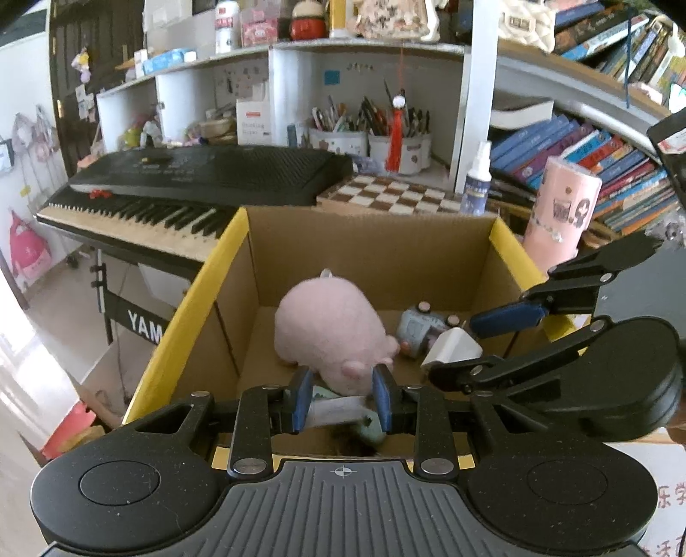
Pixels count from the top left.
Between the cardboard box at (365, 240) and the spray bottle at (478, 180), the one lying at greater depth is the spray bottle.
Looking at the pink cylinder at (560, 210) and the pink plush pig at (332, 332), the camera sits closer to the pink plush pig.
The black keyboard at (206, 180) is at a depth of fifty-three centimetres.
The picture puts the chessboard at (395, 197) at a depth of forty-six centimetres.
